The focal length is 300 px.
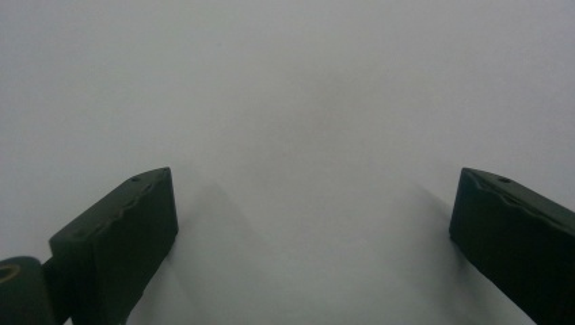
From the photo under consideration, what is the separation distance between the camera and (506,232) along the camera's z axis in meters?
0.066

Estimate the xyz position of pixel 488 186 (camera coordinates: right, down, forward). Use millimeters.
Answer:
(49, 6, 71)

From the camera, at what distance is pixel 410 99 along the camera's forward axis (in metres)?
0.122

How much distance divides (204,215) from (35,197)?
0.199 feet

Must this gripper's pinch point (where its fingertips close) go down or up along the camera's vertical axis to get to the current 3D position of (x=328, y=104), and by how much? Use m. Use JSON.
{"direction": "up", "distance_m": 0.030}

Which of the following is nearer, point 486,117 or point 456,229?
point 456,229

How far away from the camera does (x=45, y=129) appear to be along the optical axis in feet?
0.382

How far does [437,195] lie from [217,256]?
7.8 centimetres

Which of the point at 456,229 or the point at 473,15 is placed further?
the point at 473,15

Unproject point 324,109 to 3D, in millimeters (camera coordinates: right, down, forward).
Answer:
(15, -22, 120)

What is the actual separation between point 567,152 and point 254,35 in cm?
13.7

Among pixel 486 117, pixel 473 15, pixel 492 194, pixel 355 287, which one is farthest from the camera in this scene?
pixel 473 15

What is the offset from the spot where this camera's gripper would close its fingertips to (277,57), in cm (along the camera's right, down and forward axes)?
(-1.3, -5.4, 2.1)

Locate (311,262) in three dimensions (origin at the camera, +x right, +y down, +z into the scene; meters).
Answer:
(0.008, 0.032, 0.093)

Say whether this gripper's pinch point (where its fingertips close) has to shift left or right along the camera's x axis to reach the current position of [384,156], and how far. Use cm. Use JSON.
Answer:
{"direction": "right", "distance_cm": 2.7}

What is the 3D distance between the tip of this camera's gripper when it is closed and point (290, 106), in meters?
0.031

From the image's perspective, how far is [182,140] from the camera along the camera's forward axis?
0.113 m

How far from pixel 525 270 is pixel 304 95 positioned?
90mm

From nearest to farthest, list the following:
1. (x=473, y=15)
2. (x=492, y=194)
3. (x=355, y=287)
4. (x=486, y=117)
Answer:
(x=492, y=194) < (x=355, y=287) < (x=486, y=117) < (x=473, y=15)

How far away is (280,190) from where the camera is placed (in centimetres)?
10.4

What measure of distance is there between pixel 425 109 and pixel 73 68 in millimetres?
153

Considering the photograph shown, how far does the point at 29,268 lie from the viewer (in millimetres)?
49

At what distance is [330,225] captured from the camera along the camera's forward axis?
0.322 ft

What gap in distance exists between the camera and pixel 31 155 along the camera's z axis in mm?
111

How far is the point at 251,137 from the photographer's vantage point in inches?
4.48

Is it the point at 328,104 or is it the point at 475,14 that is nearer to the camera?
the point at 328,104
